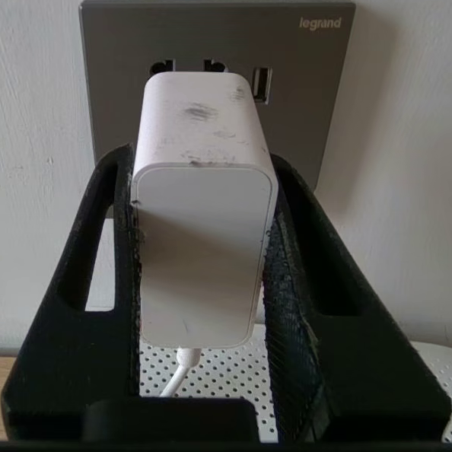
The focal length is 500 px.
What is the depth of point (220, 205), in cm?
10.2
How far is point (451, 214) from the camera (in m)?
0.20
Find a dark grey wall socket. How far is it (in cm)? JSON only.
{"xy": [268, 39], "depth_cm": 15.3}
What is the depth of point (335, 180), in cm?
19.3
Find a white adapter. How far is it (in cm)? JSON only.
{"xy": [203, 179], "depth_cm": 9.9}
